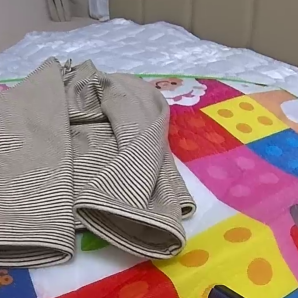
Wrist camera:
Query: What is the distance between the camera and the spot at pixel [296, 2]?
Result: Approx. 633 mm
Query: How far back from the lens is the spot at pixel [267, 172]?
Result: Approx. 346 mm
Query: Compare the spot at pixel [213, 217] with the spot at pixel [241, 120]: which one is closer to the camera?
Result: The spot at pixel [213, 217]
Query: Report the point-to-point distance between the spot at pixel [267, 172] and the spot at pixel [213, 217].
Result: Approx. 102 mm
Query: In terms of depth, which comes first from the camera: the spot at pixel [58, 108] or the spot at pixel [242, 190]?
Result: The spot at pixel [242, 190]
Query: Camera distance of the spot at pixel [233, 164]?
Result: Approx. 363 mm
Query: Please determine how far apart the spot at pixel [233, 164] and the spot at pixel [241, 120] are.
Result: Approx. 106 mm
